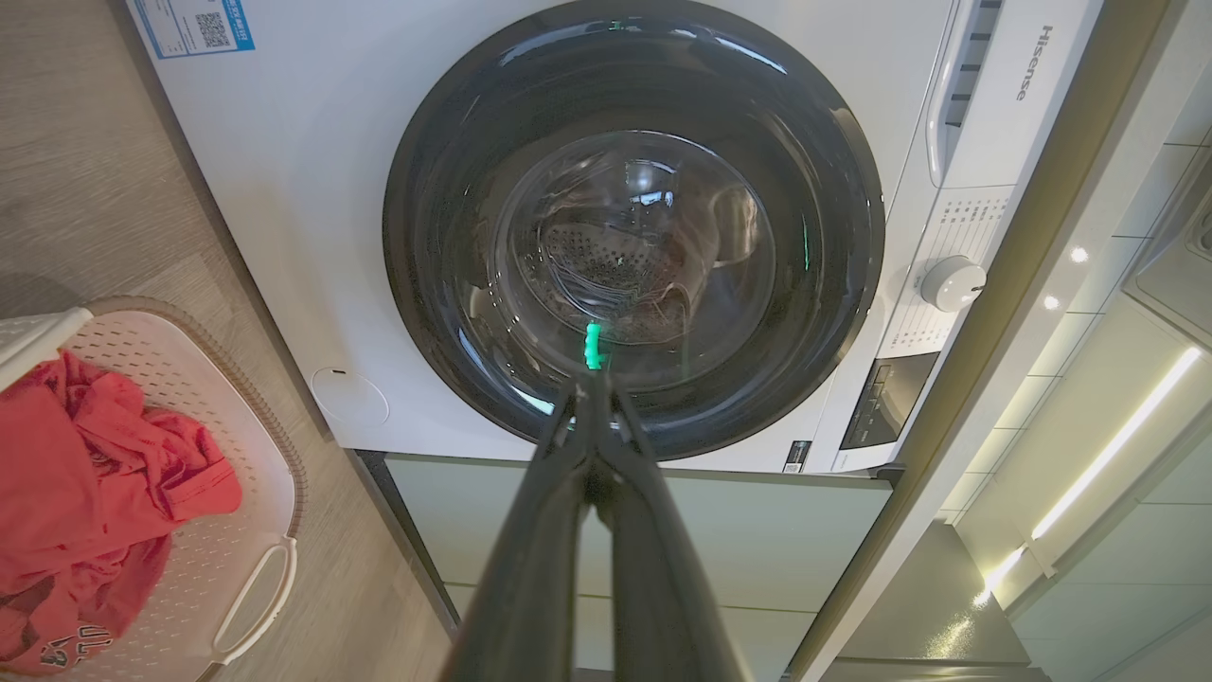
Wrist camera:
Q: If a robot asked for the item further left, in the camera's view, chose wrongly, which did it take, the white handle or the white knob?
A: the white knob
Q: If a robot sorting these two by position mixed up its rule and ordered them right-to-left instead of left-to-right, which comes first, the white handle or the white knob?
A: the white knob
